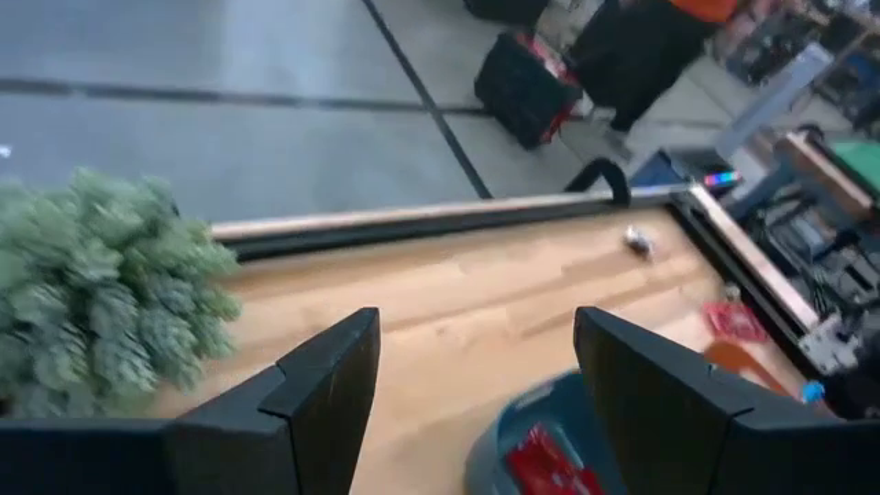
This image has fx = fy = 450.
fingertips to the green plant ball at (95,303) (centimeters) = 21
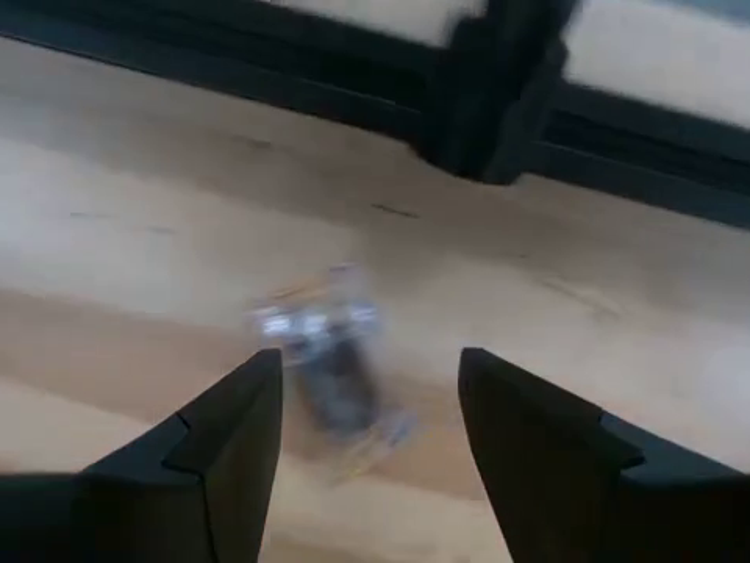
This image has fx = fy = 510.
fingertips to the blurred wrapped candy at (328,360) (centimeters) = 4
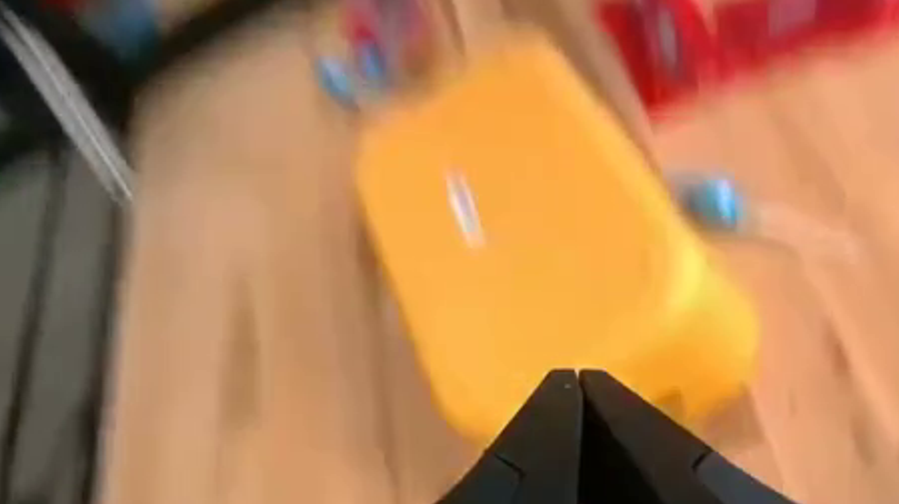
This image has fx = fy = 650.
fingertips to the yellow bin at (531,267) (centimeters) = 14
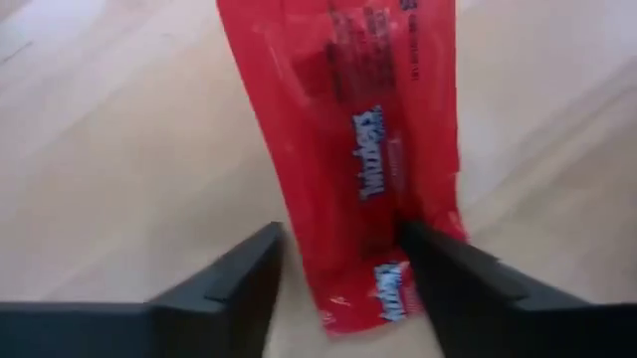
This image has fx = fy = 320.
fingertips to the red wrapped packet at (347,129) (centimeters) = 4
